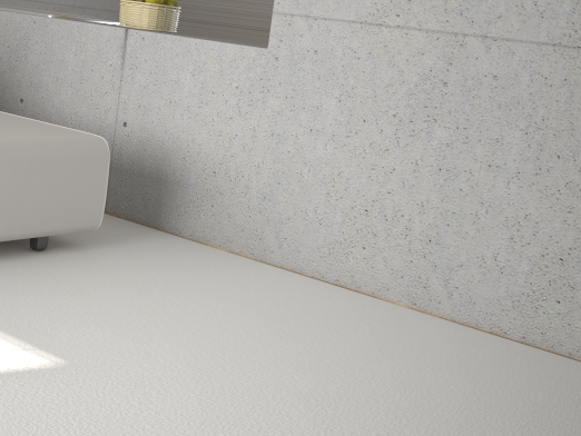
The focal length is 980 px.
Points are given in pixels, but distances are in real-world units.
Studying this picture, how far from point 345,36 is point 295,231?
0.94 meters

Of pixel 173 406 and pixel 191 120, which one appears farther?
pixel 191 120

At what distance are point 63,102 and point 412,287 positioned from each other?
7.66 feet

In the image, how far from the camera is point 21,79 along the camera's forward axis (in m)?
5.67

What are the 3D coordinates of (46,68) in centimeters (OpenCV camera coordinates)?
(-141, -86, 554)

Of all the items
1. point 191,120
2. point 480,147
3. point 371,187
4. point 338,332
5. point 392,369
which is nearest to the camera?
point 392,369

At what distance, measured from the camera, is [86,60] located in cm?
536

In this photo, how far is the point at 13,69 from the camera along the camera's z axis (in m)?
5.70

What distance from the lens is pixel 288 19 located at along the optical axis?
15.0 ft

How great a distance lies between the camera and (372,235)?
14.5 feet

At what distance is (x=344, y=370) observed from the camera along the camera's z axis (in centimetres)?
340

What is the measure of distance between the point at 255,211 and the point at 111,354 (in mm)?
1683

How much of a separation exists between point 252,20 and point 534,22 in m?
6.06

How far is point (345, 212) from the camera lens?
449cm

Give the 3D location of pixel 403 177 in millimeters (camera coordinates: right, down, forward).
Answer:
(486, -179, 4309)

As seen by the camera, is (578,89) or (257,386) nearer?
(257,386)

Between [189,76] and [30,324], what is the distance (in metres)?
1.95

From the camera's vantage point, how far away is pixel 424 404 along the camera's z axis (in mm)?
3213

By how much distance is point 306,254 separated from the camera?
15.2ft

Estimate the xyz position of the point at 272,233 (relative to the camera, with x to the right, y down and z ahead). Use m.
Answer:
(-0.09, 0.07, 4.73)

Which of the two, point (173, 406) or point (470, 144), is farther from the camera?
point (470, 144)

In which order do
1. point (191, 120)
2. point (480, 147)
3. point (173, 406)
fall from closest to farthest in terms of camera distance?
1. point (173, 406)
2. point (480, 147)
3. point (191, 120)

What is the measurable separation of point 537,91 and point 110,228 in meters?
2.23
